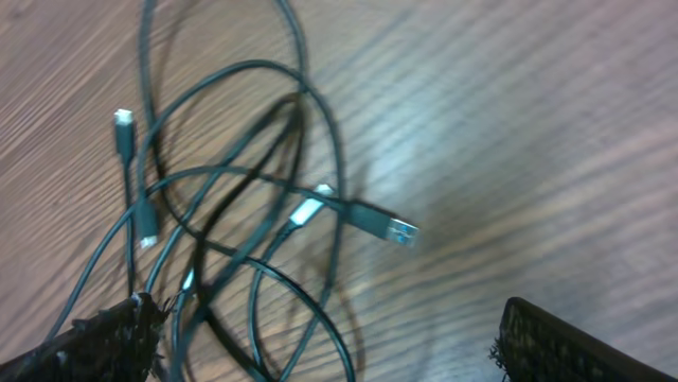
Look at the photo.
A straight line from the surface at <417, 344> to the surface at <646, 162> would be 145 millimeters long.
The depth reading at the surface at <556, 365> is 72 millimeters.
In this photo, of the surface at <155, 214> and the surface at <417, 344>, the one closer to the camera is the surface at <417, 344>.
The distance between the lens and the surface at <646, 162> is 163 millimeters.
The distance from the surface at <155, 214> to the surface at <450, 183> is 194 millimeters.
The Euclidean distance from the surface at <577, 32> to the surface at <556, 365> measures 168 millimeters.
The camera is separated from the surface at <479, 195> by 182 millimeters.
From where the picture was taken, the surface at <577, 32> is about 169 millimeters away.
